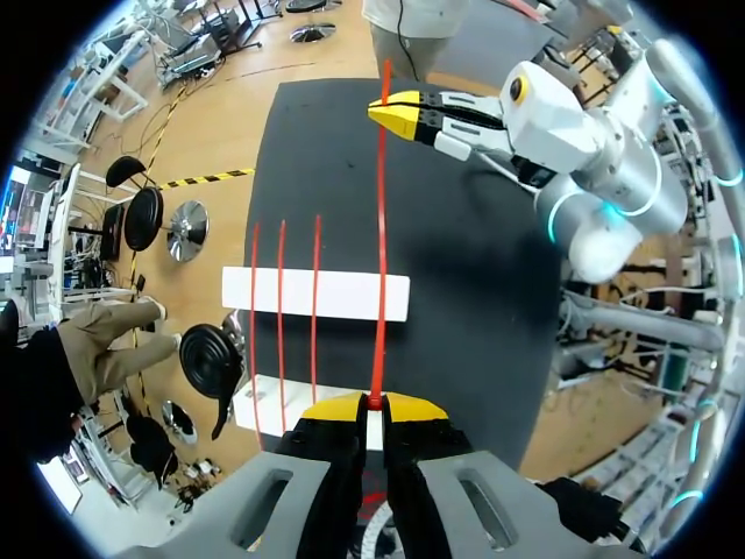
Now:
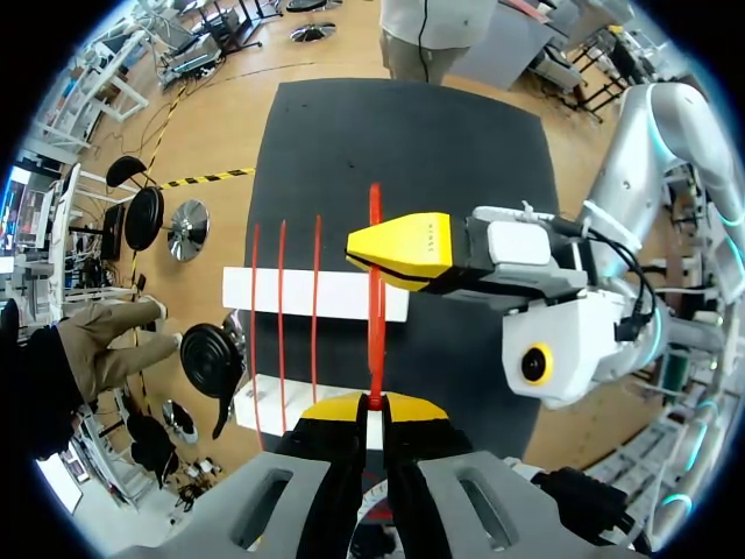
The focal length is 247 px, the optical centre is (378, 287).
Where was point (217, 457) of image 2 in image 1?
[216, 457]
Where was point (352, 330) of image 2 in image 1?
[351, 330]
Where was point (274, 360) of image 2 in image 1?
[273, 360]
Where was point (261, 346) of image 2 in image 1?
[260, 346]
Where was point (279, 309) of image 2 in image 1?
[279, 309]
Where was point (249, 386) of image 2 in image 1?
[249, 386]
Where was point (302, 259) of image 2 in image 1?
[301, 258]
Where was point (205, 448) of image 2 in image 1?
[204, 449]
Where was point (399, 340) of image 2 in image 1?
[399, 340]
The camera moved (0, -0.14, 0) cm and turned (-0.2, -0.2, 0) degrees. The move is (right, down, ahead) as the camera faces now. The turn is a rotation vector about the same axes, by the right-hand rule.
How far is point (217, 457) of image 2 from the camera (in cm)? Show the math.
Same point in image 1: (216, 457)
Lens distortion: too large to triangulate
Depth ~ 121.4 cm
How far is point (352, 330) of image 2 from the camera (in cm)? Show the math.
Same point in image 1: (351, 330)
Lens distortion: small
With the camera's turn undone = (351, 330) rotated by (0.2, 0.2, 0) degrees = (352, 329)
Disparity in y = 329 - 330 = -1 px, too small to triangulate
Depth ~ 44.6 cm
